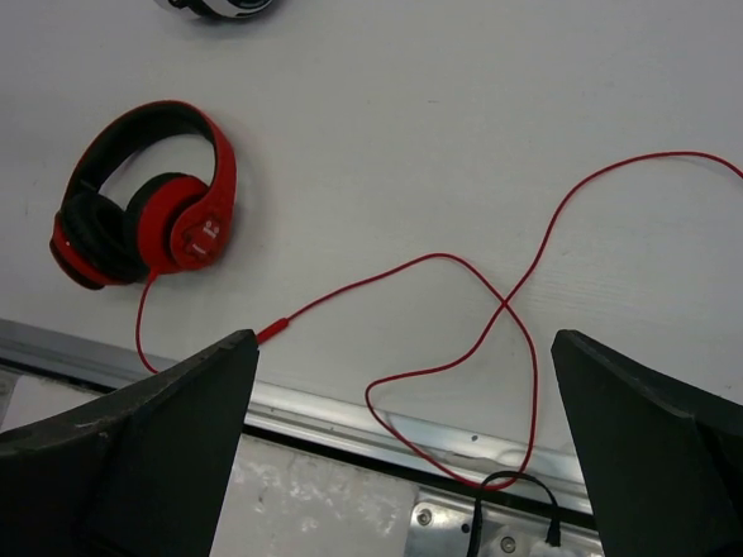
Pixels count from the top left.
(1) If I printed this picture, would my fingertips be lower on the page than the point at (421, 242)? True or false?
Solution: True.
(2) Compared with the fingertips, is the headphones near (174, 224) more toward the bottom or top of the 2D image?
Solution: Top.
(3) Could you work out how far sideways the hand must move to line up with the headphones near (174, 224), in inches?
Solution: Left by 7.3 inches.
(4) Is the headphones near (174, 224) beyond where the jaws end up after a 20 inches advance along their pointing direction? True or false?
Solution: False.
